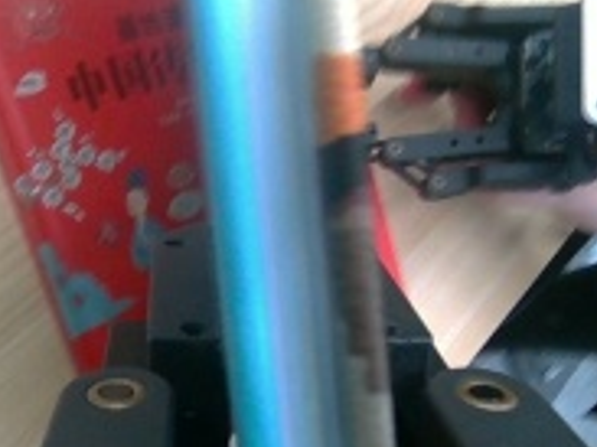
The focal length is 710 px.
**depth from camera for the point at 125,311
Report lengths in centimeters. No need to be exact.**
About 26 centimeters

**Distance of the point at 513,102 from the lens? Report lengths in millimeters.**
About 309 millimeters

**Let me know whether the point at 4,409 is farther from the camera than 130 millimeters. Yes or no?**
Yes

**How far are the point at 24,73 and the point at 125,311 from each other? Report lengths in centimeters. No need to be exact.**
About 10 centimeters

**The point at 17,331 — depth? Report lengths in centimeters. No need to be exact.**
About 25 centimeters

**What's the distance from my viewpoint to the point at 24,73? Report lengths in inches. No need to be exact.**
About 10 inches

